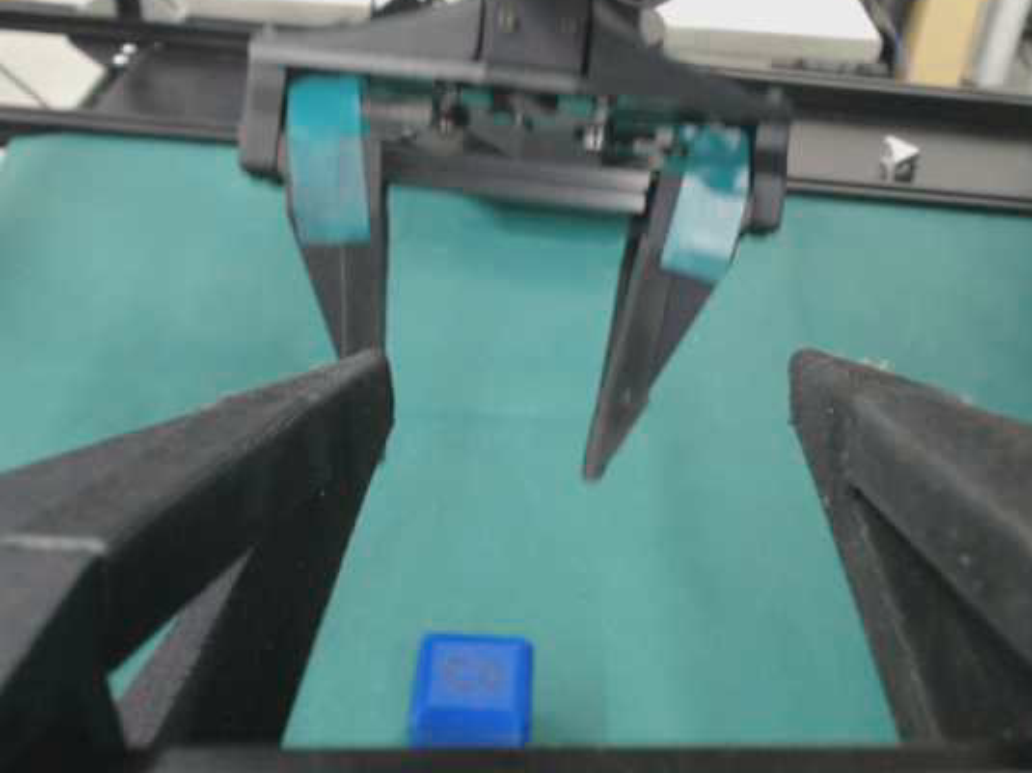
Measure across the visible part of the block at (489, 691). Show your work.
Real size ≈ 3.8 cm
Edges: (413, 691), (531, 691)
Apparent size = 531 - 413 = 118 px
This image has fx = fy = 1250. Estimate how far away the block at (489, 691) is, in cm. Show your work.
Distance = focal length * real size / apparent size = 1250 * 3.8 / 118 = 40.3 cm
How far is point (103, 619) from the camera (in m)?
0.084
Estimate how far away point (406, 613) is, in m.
0.485
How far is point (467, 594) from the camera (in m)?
0.497
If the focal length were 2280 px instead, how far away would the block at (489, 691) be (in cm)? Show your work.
Distance = focal length * real size / apparent size = 2280 * 3.8 / 118 = 73.4 cm
